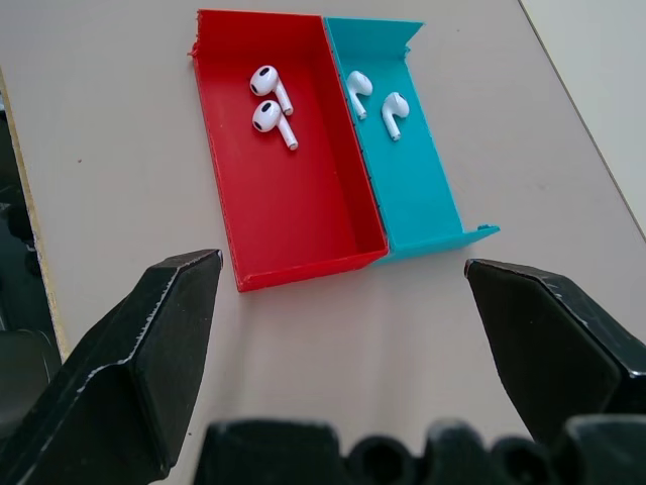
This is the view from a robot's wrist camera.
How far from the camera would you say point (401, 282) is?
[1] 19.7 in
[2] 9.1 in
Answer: 2
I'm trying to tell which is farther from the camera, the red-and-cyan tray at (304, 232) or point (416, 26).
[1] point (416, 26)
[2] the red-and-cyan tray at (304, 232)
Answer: 1
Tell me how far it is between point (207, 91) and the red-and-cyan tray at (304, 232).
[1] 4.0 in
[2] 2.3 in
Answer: 1
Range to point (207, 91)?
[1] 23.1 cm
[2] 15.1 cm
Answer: 1
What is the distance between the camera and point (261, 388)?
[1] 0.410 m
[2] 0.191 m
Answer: 2
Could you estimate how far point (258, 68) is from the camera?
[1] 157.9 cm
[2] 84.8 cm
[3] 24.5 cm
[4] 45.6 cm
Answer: 3
